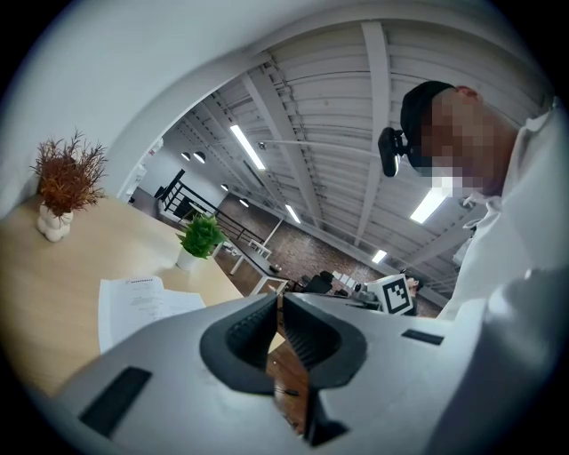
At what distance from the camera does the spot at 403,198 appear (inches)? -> 75.2 inches.
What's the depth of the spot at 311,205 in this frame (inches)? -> 148.9 inches.
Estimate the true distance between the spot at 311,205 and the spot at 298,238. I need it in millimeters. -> 1460 millimeters.
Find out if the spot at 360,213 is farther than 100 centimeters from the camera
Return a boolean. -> True
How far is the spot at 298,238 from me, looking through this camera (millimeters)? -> 4775 millimeters.
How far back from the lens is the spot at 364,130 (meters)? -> 1.445 meters.
